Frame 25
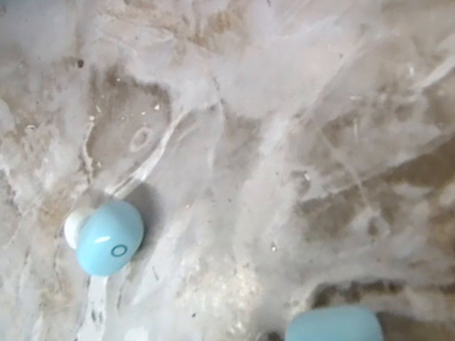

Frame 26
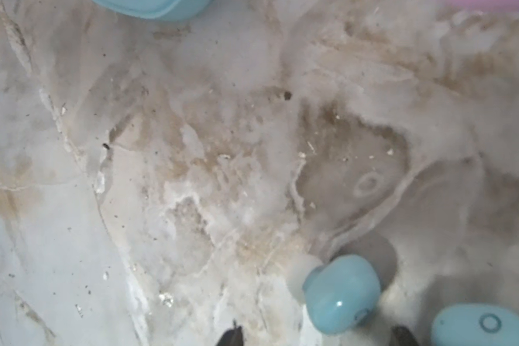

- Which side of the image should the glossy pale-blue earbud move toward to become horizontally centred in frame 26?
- left
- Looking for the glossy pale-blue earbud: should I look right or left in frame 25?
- left
